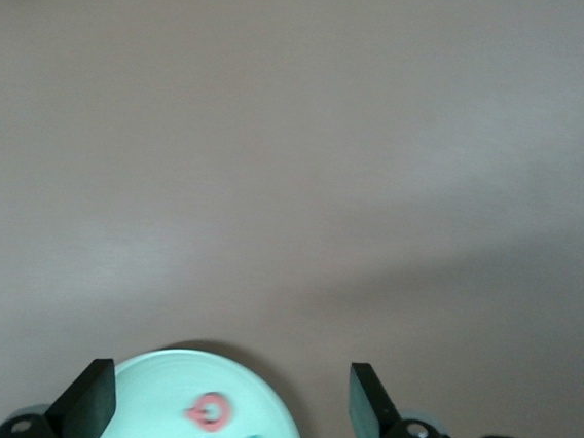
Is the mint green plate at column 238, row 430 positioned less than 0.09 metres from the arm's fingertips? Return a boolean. false
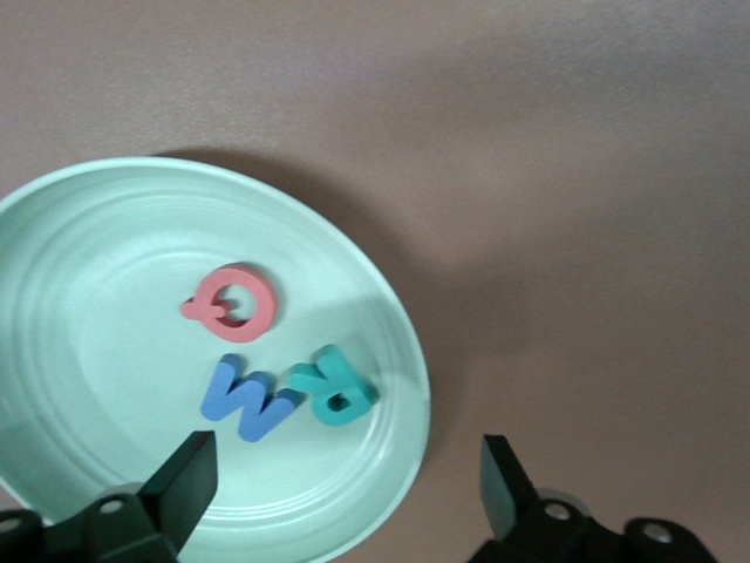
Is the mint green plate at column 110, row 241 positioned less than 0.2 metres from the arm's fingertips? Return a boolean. true
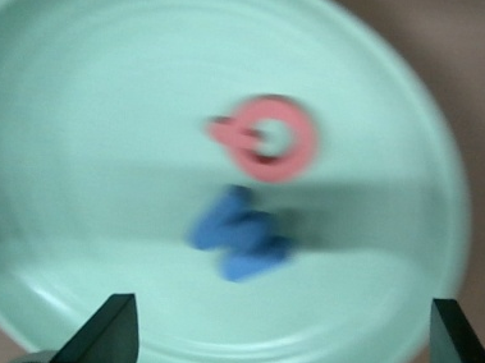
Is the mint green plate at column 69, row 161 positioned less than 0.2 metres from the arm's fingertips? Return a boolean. true
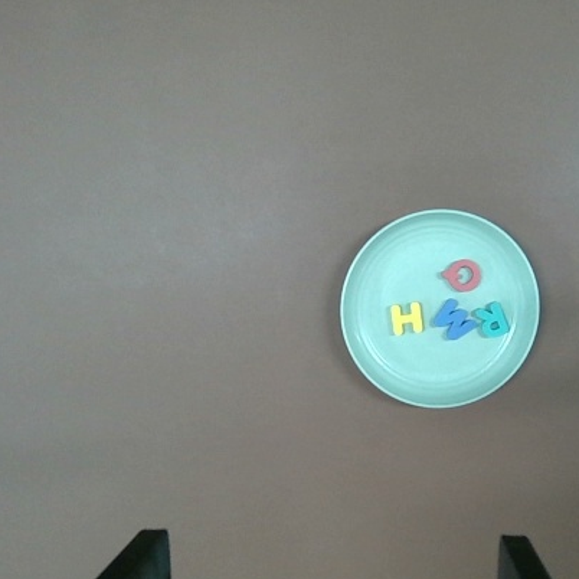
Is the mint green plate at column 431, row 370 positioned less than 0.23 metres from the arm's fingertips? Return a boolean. false
